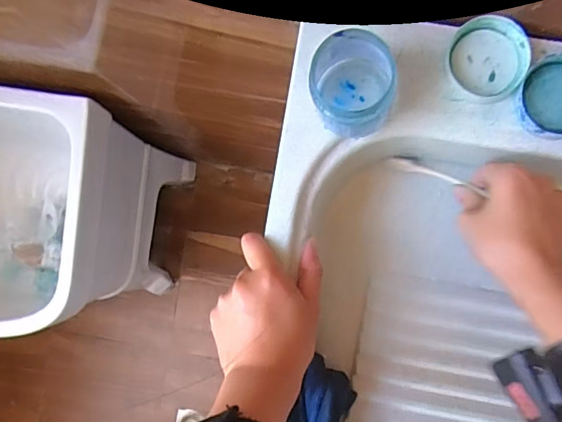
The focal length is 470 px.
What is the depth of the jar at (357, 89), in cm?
32.3
